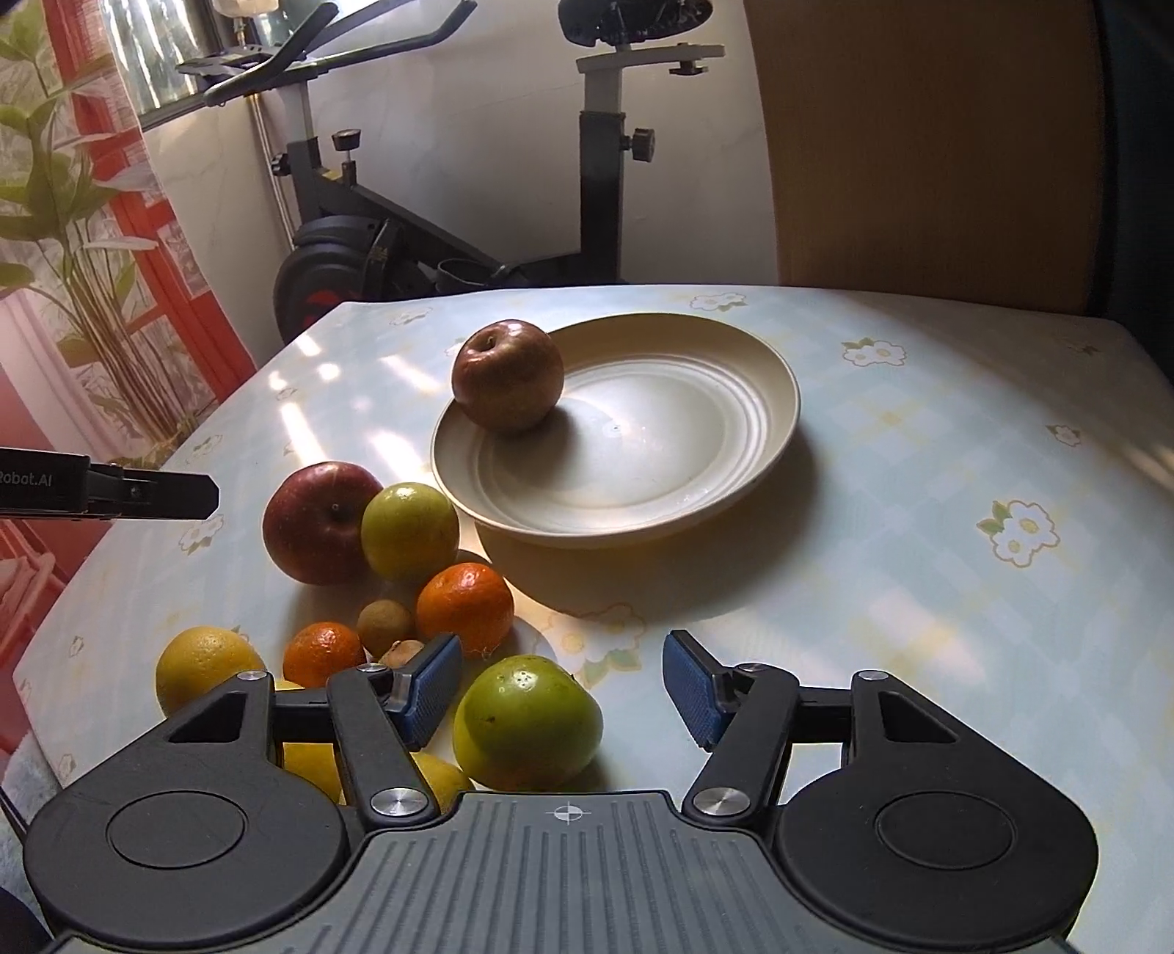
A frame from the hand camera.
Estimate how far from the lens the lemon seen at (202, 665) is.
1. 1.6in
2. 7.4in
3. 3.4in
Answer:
2
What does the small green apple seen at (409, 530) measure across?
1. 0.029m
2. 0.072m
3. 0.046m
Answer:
3
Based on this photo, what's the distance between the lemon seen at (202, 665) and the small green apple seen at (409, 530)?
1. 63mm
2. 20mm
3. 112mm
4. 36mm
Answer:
3
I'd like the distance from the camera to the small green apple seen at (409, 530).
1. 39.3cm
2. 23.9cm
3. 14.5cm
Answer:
2
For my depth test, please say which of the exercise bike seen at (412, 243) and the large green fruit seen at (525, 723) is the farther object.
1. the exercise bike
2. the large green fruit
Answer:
1
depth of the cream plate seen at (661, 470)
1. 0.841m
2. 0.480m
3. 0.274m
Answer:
3
